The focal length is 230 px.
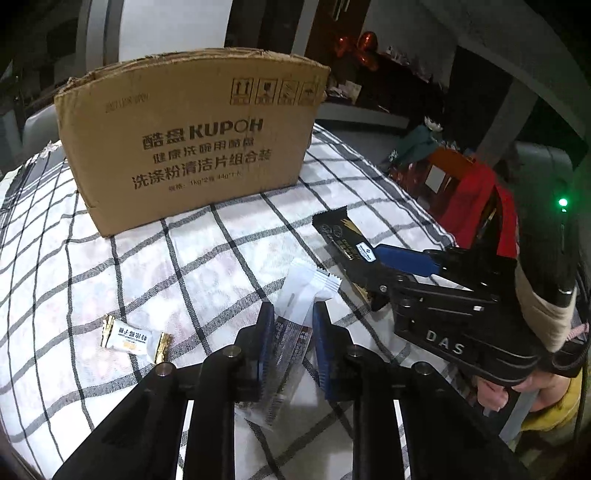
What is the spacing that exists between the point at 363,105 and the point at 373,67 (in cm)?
53.3

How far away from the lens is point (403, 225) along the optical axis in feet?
0.893

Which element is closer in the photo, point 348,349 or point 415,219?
point 348,349

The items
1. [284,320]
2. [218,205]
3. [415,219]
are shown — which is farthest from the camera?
[415,219]

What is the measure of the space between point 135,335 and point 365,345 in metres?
0.174

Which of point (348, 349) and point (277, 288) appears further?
point (277, 288)

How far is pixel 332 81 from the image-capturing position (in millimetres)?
1998

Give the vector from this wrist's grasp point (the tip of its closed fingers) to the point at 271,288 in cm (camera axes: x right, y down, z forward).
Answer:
(-1.7, -0.5, 5.1)

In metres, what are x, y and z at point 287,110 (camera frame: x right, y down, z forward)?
(-0.005, -0.126, 0.176)

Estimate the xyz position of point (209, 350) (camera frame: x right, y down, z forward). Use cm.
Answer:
(-5.8, 6.9, 14.0)

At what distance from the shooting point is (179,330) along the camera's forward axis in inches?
5.63

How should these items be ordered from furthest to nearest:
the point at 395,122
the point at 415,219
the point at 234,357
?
the point at 395,122 > the point at 415,219 > the point at 234,357

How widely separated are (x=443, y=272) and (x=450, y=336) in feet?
0.294

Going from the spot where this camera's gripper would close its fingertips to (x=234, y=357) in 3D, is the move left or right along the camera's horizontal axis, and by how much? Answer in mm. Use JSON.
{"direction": "left", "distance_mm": 21}

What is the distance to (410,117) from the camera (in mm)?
2803

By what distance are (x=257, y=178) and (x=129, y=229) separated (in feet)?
0.473

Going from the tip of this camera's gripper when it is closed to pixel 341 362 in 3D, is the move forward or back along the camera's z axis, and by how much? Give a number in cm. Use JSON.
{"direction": "back", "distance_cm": 5.8}

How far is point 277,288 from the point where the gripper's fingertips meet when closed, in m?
0.054

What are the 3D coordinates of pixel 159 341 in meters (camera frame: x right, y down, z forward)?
(-0.093, 0.063, 0.129)

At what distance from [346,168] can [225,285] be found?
10.17 inches

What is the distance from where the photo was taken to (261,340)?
8.6 cm

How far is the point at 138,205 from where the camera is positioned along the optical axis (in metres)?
0.169

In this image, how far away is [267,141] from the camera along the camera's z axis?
196 mm

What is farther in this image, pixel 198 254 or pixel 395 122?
pixel 395 122

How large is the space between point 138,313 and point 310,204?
20.8 centimetres

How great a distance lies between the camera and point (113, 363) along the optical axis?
0.111 meters

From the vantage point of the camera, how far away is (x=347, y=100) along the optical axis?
2.051m
